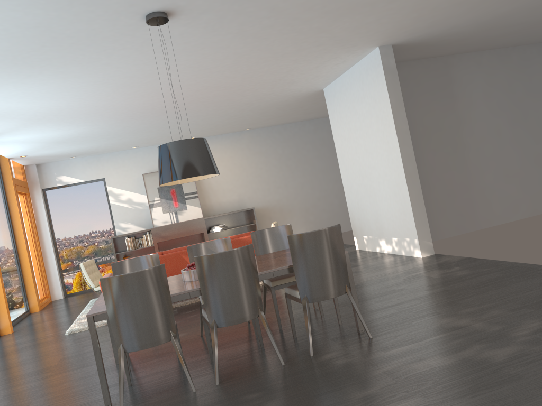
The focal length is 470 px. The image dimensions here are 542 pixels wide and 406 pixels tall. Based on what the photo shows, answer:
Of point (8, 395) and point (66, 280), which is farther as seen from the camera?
point (66, 280)

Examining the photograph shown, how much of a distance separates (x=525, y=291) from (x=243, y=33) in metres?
3.86

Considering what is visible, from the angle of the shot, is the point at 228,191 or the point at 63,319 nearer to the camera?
the point at 63,319

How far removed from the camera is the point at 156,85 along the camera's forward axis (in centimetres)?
651

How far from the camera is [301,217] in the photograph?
12.4 metres

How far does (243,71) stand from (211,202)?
5594 mm

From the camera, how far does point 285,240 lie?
5.25 m

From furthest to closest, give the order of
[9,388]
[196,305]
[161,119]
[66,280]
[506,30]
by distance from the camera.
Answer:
[66,280]
[161,119]
[506,30]
[196,305]
[9,388]

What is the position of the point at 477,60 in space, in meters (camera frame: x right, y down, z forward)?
(3.74, -2.51, 8.49)

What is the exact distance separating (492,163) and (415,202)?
2567mm

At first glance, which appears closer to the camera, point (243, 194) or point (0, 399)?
point (0, 399)

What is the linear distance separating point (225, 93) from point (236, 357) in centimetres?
487

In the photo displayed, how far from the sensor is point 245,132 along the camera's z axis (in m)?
12.2

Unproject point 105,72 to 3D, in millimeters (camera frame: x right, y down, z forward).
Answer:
(-1961, -1499, 5546)

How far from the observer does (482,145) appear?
8428 millimetres

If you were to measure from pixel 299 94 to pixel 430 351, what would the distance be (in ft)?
21.6

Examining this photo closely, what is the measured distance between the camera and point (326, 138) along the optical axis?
12.7 metres

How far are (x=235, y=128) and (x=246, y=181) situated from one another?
144cm

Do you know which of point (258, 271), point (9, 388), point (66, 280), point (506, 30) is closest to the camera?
point (258, 271)

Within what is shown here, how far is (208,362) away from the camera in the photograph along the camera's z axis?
408 cm

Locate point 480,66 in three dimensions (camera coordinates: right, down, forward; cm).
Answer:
(379, -239, 850)

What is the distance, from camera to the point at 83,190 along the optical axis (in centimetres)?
1118

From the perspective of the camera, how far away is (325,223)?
1258 centimetres
